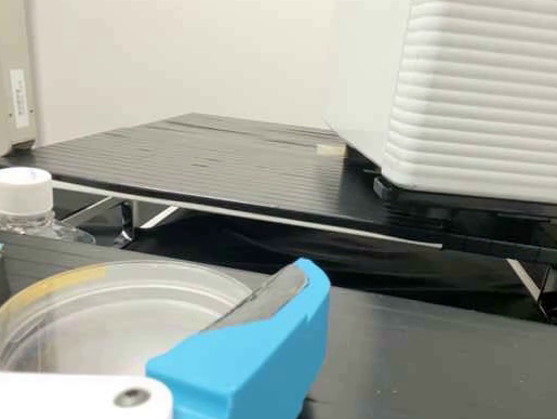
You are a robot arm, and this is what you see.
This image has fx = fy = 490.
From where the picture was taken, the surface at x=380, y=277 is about 662 mm away.
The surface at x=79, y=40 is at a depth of 1192 mm.
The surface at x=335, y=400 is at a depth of 159 mm.
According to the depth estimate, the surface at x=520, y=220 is 394 mm from the camera.
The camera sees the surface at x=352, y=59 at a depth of 497 mm.
